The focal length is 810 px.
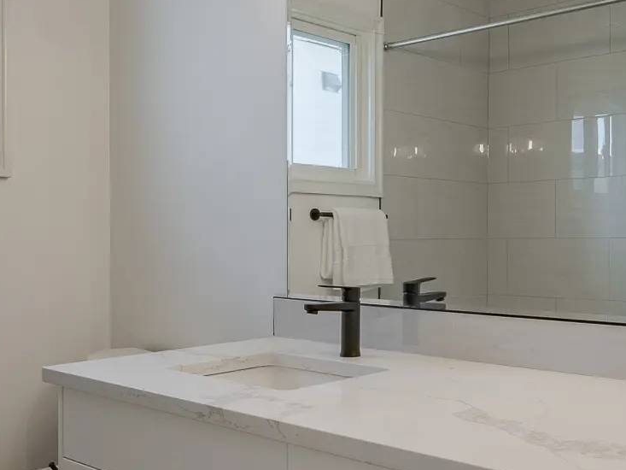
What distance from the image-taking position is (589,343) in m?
1.46

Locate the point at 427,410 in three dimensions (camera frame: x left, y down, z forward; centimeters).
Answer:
(-18, 26, 121)

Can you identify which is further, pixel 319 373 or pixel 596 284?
pixel 319 373

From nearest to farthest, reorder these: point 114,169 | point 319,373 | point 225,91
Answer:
point 319,373 → point 225,91 → point 114,169

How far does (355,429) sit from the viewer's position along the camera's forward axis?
111 cm

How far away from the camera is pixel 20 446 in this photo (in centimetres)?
263

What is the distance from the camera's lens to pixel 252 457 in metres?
1.25

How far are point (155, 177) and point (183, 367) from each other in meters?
0.97

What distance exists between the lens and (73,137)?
2741mm

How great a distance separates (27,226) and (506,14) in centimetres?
165

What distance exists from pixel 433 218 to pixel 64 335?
4.68 feet

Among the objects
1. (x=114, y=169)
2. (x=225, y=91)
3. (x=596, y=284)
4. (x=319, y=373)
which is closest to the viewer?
(x=596, y=284)

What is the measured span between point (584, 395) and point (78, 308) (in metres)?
1.89

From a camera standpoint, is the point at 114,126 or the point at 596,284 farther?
the point at 114,126

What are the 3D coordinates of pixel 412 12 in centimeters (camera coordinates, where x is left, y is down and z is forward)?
(-24, -51, 185)

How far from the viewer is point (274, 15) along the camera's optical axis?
7.13 ft

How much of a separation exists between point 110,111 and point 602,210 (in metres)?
1.84

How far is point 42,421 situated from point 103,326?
1.12ft

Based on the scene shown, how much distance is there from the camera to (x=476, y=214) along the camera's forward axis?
1.70 meters

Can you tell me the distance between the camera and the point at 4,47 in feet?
8.47

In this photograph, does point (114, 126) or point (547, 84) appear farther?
point (114, 126)

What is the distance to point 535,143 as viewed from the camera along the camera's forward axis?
5.14ft

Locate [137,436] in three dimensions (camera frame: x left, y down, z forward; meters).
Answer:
(0.30, 0.35, 1.50)
